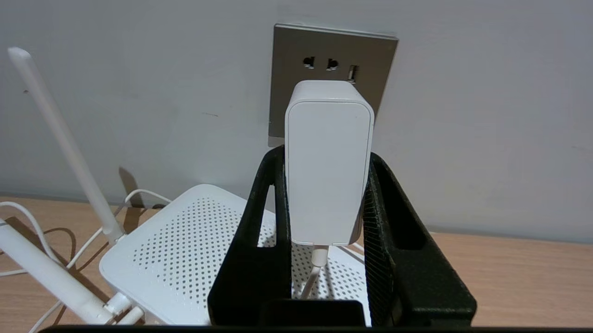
The adapter at 328,162 is farther from the camera than the spot at 433,290 by 4 centimetres.
Looking through the camera, the spot at 123,151 is about 26 centimetres away.
The segment joining the adapter at 328,162 and the spot at 457,114 has a length of 20 centimetres.
The distance between the lens and the spot at 457,114 is 25 centimetres.
The distance between the lens and the white router at 185,249 is 23 centimetres.
Seen from the camera, of the grey wall socket at 287,69 and the spot at 570,302 the further one is the spot at 570,302.
